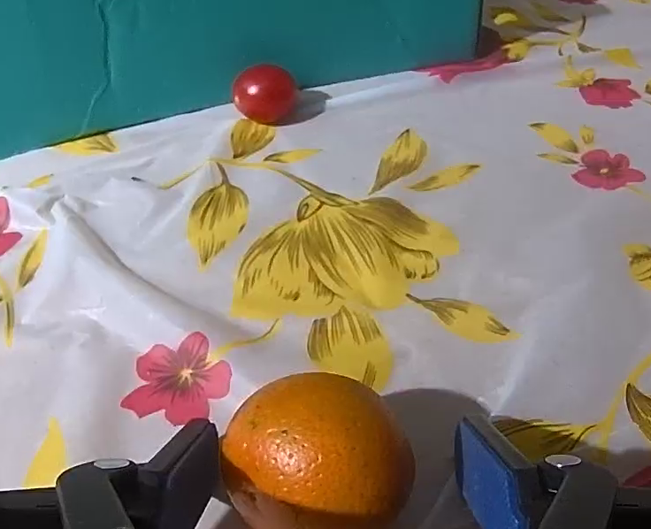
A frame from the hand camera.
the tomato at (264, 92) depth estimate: 26.9cm
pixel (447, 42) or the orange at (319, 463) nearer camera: the orange at (319, 463)
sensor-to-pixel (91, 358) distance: 18.8cm
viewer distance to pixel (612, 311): 19.7cm
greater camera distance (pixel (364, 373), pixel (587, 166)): pixel (587, 166)
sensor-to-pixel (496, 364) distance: 18.4cm
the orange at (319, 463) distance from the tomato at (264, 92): 18.7cm
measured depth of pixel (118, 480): 10.0cm
